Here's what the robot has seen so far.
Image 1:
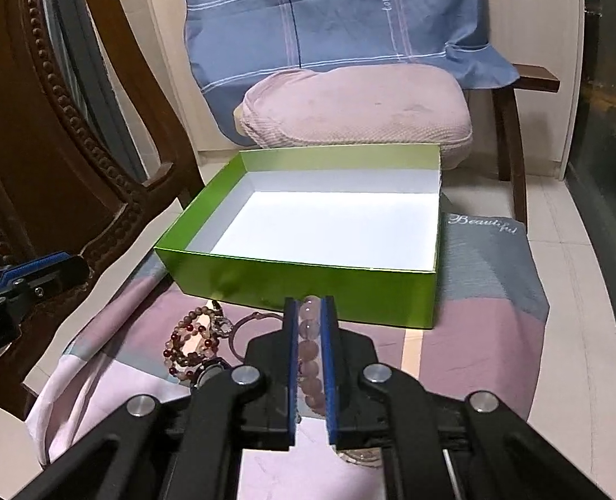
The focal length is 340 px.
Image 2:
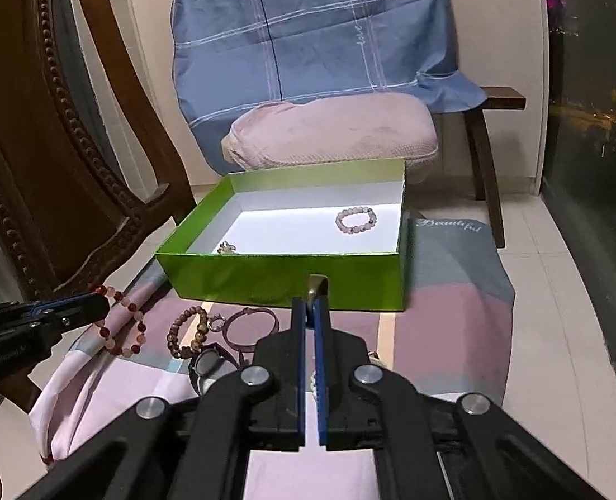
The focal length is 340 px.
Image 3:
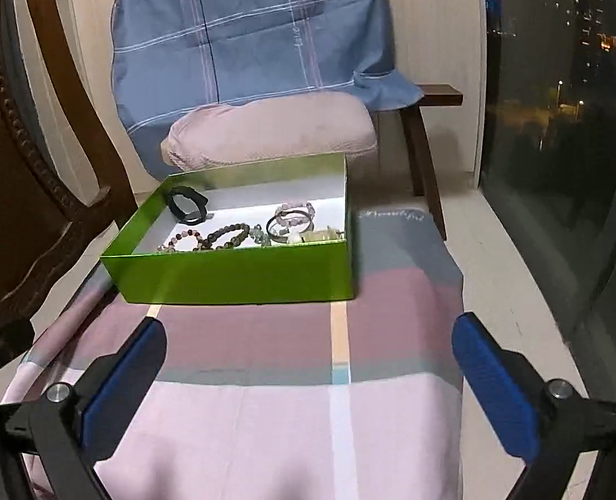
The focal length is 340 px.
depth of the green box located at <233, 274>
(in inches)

12.8 in

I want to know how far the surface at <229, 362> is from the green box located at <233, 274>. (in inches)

3.3 in

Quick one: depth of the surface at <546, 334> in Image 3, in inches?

27.3 in

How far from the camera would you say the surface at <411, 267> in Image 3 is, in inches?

13.8 in

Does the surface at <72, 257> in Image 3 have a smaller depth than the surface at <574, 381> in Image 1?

Yes

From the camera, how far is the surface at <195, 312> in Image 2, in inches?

15.1 in

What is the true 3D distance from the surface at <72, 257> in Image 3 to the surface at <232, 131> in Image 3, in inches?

14.2 in

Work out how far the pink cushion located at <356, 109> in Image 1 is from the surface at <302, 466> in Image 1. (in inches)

17.9 in

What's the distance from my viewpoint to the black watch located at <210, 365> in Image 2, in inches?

12.2 in

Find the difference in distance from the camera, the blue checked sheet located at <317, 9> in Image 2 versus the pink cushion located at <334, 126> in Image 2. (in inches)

11.9 in

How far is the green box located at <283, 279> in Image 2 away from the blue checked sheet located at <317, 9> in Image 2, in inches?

37.6 in

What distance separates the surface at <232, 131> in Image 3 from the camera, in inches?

23.1 in

